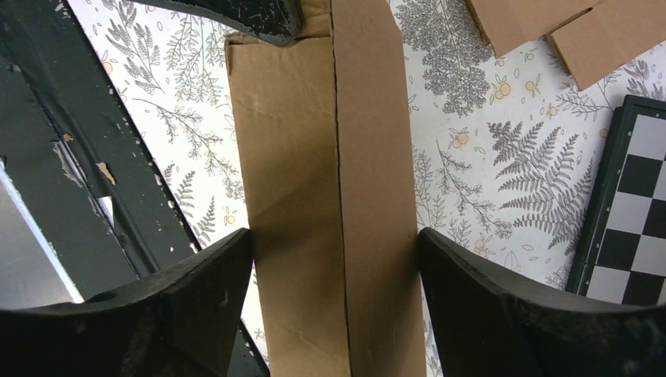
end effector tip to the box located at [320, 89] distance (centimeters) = 6.2
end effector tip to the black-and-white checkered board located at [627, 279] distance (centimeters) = 33.6
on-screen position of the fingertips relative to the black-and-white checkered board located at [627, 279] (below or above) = above
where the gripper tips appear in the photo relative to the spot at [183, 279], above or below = above
